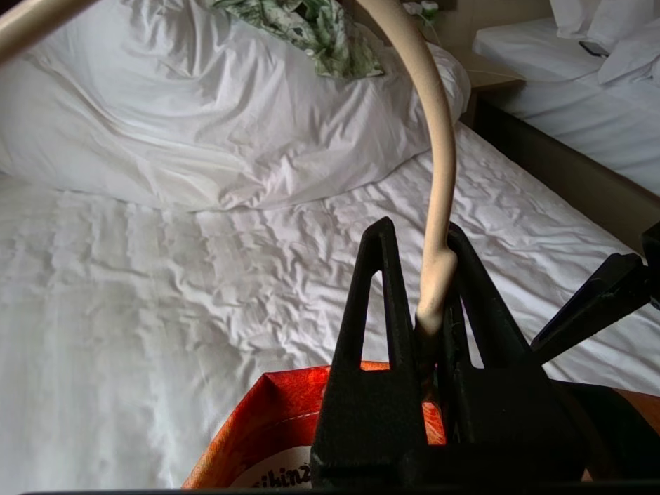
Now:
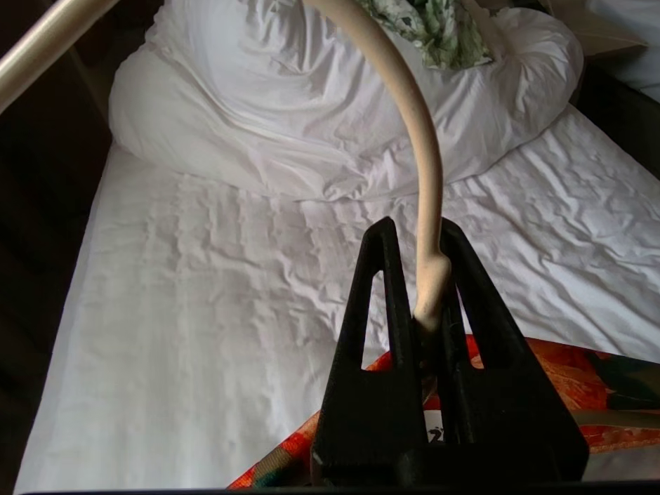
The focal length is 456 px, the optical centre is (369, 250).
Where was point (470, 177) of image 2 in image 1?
[370, 184]
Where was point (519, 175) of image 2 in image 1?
[416, 180]
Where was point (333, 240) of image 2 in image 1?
[229, 246]
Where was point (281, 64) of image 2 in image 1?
[169, 67]
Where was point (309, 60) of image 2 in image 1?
[199, 64]
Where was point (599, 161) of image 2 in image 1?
[489, 166]
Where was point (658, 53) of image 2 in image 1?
[535, 87]
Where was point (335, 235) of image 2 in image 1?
[233, 242]
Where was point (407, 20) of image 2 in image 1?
[298, 31]
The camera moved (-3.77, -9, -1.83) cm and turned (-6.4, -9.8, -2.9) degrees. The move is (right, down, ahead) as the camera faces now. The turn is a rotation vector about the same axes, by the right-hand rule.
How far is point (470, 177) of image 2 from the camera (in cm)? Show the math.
Same point in image 1: (370, 184)
Lens distortion: small
Without the rotation = (370, 184) rotated by (6.4, 9.8, 2.9) degrees = (455, 131)
Shift in y = 131 − 177 = -46 px
Pixels from centre = 131 − 250 = -119 px
Depth = (focal length × move down − pixels from centre × move ahead) ÷ shift = (456 × (-9) − (-119) × (-1.83)) ÷ (-46) = (-4104 − 217.77) ÷ (-46) = -4321.77 ÷ (-46) = 94.0 cm
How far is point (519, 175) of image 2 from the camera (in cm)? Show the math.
Same point in image 1: (416, 180)
Lens distortion: small
Without the rotation = (416, 180) rotated by (6.4, 9.8, 2.9) degrees = (504, 128)
Shift in y = 128 − 175 = -47 px
Pixels from centre = 128 − 250 = -122 px
Depth = (focal length × move down − pixels from centre × move ahead) ÷ shift = (456 × (-9) − (-122) × (-1.83)) ÷ (-47) = (-4104 − 223.26) ÷ (-47) = -4327.26 ÷ (-47) = 92.1 cm
